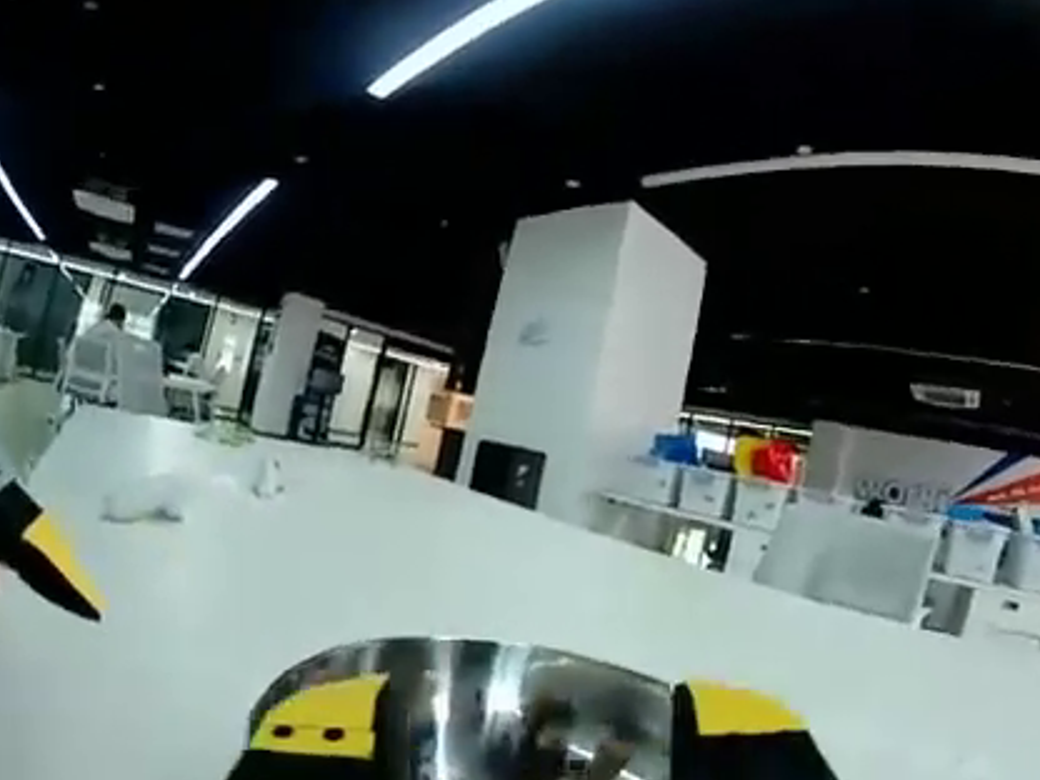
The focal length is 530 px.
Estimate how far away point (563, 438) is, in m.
2.97
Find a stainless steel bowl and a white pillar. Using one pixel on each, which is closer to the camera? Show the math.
Stainless steel bowl: at (528, 753), depth: about 20.0 cm
White pillar: at (596, 311), depth: about 301.7 cm
Comparison: 20.0 < 301.7
Closer to the camera: stainless steel bowl
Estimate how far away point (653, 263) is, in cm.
321.0
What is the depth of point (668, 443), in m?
2.83
